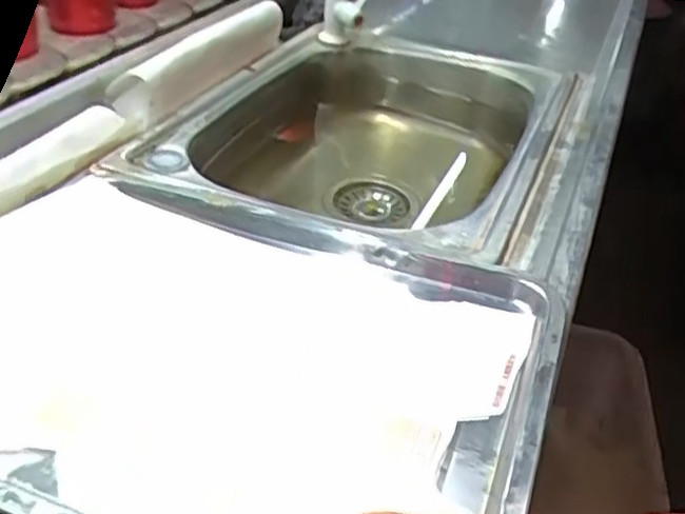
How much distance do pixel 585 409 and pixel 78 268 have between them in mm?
845

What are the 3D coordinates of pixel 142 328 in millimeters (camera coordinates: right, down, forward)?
(-165, 59, 597)

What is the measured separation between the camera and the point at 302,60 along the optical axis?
0.958 metres

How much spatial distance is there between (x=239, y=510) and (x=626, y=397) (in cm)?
79.9

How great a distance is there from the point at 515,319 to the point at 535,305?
16 mm

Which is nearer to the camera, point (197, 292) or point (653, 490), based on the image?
point (197, 292)

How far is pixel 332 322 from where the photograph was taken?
0.534m

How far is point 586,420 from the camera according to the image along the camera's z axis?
42.41 inches

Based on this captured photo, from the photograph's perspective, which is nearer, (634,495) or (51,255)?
(51,255)

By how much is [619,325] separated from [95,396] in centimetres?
133.4

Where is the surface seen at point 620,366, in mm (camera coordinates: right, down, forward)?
(452, 177, 1175)

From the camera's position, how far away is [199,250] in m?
0.559

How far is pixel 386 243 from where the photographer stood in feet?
1.725

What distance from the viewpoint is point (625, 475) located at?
3.472 ft

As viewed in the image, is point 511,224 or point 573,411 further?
point 573,411

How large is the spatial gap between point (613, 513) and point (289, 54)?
31.47 inches

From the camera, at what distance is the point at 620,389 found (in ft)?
3.857

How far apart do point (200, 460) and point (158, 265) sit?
0.167m

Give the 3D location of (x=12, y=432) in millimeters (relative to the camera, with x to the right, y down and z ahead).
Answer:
(-275, 146, 602)

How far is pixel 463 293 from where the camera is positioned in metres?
0.496

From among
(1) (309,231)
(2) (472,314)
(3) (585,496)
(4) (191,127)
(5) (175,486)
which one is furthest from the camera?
(3) (585,496)

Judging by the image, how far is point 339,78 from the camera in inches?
39.40

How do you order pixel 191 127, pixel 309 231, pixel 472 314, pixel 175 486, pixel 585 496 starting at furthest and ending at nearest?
pixel 585 496 → pixel 191 127 → pixel 175 486 → pixel 309 231 → pixel 472 314
